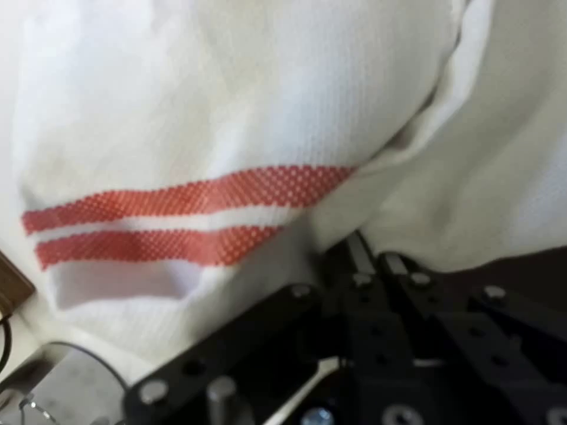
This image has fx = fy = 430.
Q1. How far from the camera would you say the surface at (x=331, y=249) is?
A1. 6.2 inches.

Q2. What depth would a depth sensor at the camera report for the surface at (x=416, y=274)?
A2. 5.2 inches.

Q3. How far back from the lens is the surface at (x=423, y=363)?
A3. 3.9 inches.

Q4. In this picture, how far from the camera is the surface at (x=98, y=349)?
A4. 12.2 inches.

